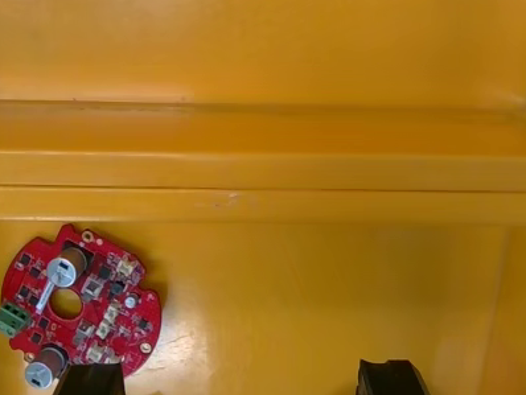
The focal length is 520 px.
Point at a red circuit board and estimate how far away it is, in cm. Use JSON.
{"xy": [111, 274], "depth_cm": 27.6}
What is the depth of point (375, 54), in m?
0.26
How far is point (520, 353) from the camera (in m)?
0.28
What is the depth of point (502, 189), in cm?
21.0
